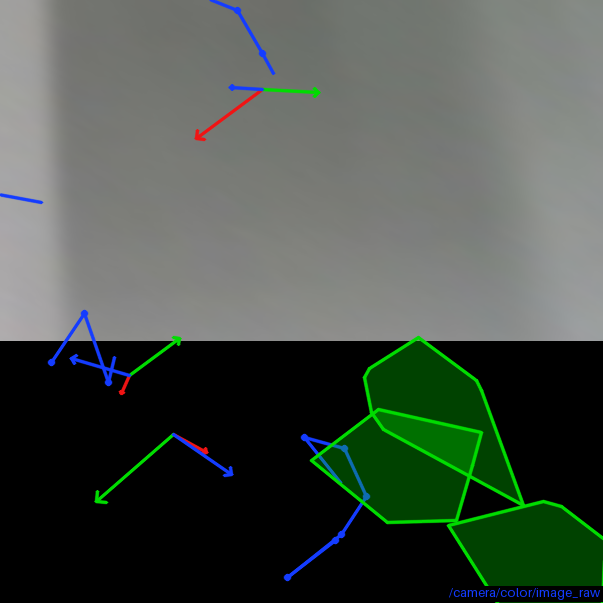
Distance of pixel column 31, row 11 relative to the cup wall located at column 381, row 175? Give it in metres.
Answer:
0.031 meters
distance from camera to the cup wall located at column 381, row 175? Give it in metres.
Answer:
0.054 meters
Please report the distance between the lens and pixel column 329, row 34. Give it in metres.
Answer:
0.057 meters
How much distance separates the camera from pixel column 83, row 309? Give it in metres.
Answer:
0.055 meters
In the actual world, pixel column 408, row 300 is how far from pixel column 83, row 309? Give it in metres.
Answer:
0.023 meters
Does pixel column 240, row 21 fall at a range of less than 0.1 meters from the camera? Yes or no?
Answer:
yes
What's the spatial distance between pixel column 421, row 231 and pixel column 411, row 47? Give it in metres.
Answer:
0.015 meters
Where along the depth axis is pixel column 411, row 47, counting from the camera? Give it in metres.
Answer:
0.056 meters
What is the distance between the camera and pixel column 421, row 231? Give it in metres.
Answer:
0.052 meters
